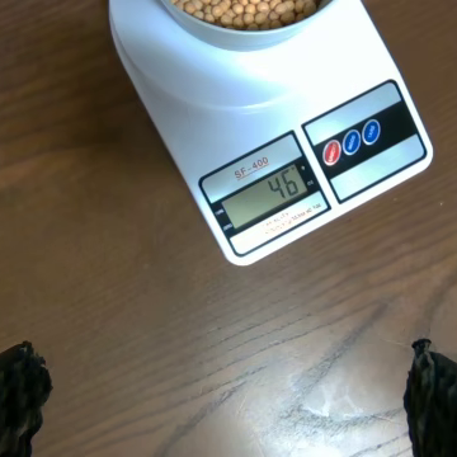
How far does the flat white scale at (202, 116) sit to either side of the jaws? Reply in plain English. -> The horizontal offset in the image from the tool tip to the flat white scale at (202, 116) is 1.7 cm left.
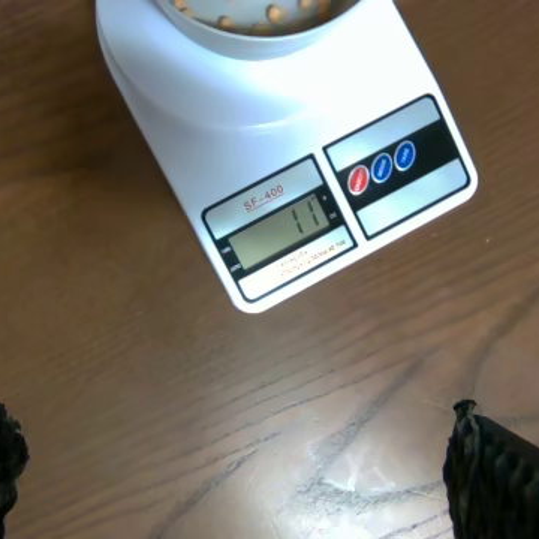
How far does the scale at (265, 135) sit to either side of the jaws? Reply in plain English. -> The horizontal offset in the image from the tool tip to the scale at (265, 135) is 1.4 cm right.
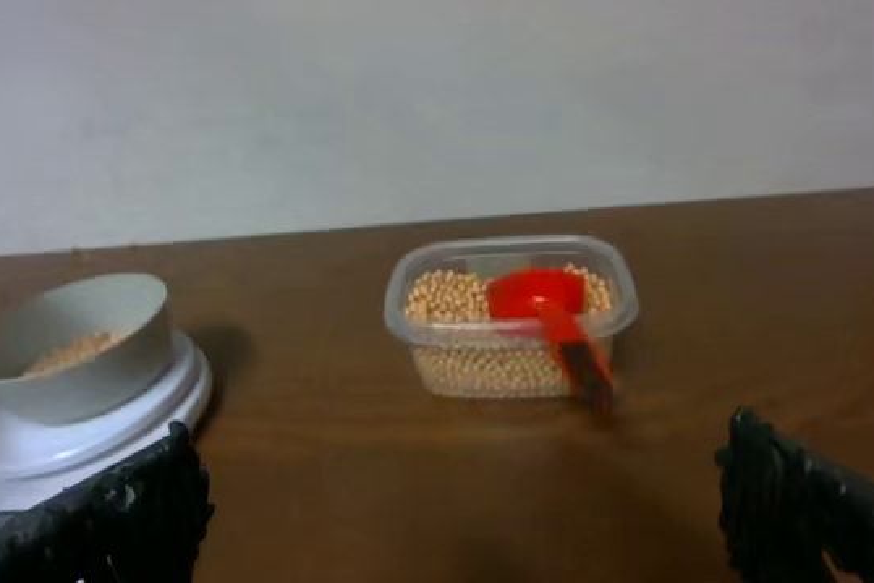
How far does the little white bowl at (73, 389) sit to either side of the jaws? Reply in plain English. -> The horizontal offset in the image from the tool tip to the little white bowl at (73, 389) is 21.6 cm left.
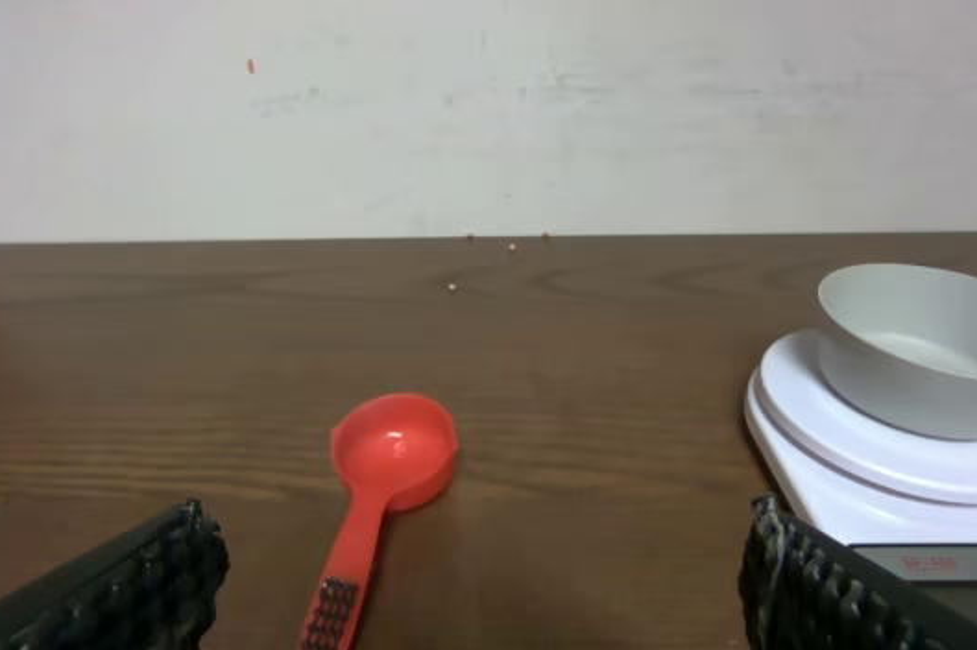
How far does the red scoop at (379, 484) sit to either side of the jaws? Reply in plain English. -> The horizontal offset in the image from the tool tip to the red scoop at (379, 484) is 5.6 cm left.
